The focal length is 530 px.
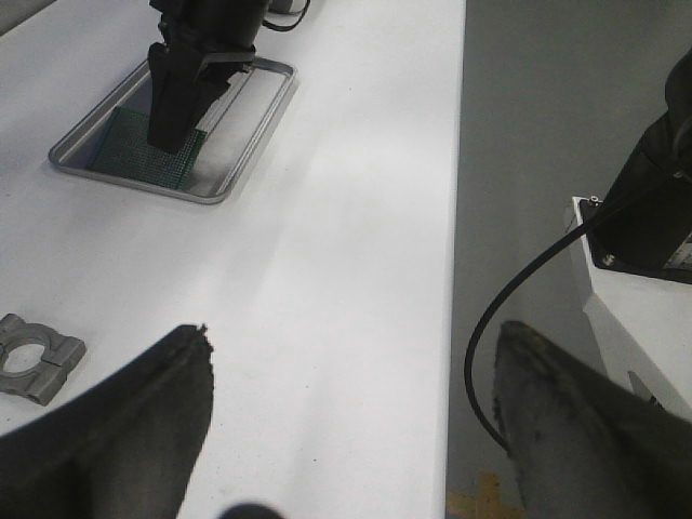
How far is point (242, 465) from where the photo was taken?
0.279 metres

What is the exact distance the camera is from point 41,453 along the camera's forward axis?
0.210ft

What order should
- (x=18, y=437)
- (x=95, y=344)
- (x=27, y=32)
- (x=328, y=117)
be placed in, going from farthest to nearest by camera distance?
1. (x=27, y=32)
2. (x=328, y=117)
3. (x=95, y=344)
4. (x=18, y=437)

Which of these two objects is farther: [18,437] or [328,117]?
[328,117]

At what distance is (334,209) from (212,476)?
0.730ft

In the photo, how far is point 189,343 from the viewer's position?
0.098 metres

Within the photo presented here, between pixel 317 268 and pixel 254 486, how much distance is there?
0.154m

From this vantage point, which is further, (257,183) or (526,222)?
(526,222)

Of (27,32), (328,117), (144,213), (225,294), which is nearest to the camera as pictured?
(225,294)

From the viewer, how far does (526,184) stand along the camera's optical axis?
1740 mm

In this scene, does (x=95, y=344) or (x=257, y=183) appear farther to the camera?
(x=257, y=183)

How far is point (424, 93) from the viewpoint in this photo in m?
0.586

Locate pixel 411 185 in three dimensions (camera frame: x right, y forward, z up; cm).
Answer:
(5.7, 46.6, 4.4)

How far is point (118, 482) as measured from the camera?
0.074 metres

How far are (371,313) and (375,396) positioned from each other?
0.202ft

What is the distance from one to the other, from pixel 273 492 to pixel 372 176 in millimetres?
275

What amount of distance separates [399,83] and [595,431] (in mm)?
557

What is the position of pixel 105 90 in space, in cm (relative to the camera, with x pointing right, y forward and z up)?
(-23.1, 51.1, 13.9)

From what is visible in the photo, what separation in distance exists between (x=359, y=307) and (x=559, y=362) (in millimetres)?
277

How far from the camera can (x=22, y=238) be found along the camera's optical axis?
37.0 cm

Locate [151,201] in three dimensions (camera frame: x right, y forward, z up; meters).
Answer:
(-0.151, 0.412, 0.026)

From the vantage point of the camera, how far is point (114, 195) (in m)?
0.411

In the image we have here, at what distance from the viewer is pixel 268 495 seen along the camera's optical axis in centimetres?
27.0
